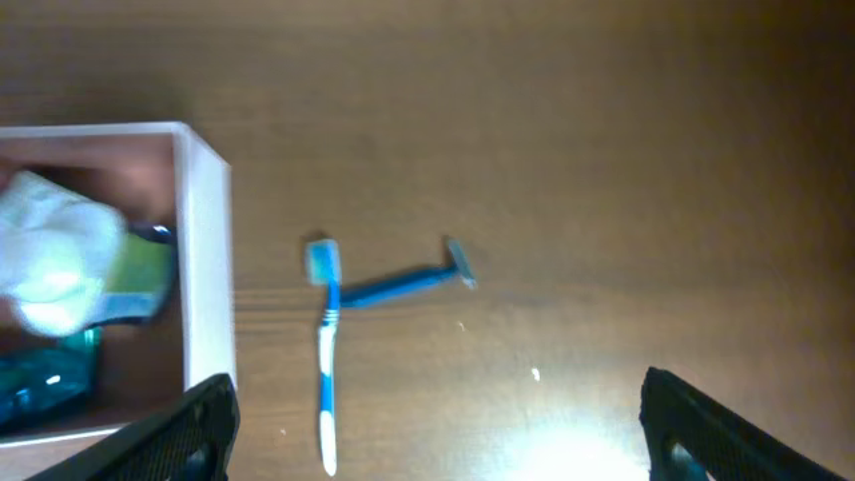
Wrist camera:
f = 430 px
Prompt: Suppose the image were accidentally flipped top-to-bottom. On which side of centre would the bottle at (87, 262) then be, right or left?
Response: left

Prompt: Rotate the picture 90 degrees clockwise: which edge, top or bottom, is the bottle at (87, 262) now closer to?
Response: top

